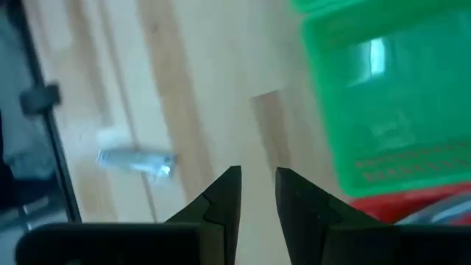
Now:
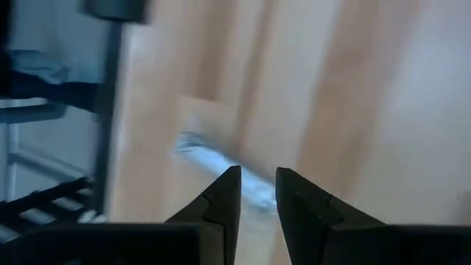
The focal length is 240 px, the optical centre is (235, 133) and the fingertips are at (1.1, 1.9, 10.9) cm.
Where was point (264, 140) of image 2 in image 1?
[147, 133]
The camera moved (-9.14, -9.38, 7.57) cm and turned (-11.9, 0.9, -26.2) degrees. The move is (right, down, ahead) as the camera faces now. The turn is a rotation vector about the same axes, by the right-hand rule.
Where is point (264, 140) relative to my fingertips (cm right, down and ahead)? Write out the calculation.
Same point in image 1: (147, 133)
Lens distortion: small
With the camera's turn undone = (147, 133) rotated by (11.9, -0.9, 26.2) degrees = (160, 42)
Parallax in x = 160 - 264 = -104 px
Pixels from centre = 160 - 235 = -75 px
Depth = (focal length · move right - pixels from centre · move ahead) / parallax = (240 · (-9.14) - (-75) · 7.57) / (-104) = (-2193.6 - (-567.75)) / (-104) = -1625.85 / (-104) = 15.6 cm
Right of the camera = (x - centre x) · depth / focal length = (264 - 235) · 15.6 / 240 = 1.9 cm
Down from the camera = (y - centre y) · depth / focal length = (140 - 133) · 15.6 / 240 = 0.5 cm
From the fingertips = (right, down, depth) - fingertips = (1.9, 0.5, 15.6) - (1.1, 1.9, 10.9) = (0.8, -1.4, 4.7) cm
Between the fingers? no
